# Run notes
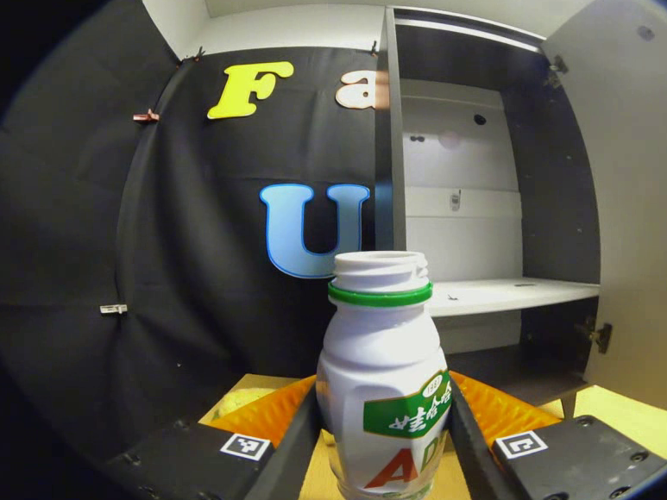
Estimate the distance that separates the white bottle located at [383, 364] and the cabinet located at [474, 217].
That's roughly 600 millimetres.
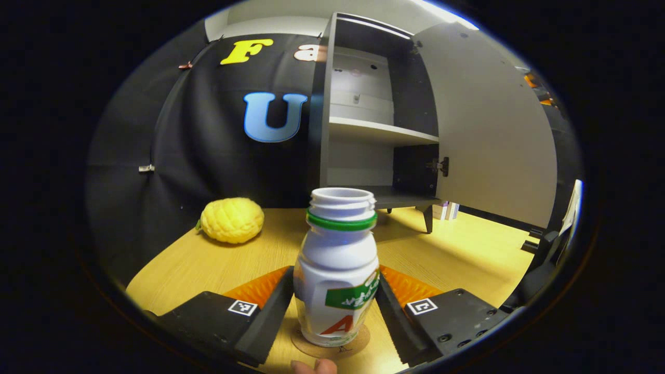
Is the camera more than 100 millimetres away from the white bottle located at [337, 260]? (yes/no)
No.
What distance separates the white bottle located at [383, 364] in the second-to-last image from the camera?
Roughly 87 millimetres.
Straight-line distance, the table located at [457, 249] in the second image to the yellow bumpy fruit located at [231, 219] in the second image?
Approximately 615 millimetres.
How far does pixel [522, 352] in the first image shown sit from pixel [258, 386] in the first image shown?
That's roughly 687 millimetres.
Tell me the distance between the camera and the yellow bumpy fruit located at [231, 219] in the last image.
345 millimetres or so.
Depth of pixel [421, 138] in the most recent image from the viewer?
Somewhere near 390 millimetres.
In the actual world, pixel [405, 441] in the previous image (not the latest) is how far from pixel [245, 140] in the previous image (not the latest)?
The distance is about 911 millimetres.
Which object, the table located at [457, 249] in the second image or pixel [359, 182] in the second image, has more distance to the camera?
Pixel [359, 182] in the second image is the farther one.
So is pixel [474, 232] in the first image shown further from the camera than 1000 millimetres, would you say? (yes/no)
No.
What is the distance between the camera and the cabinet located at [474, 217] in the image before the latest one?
About 583 millimetres from the camera.
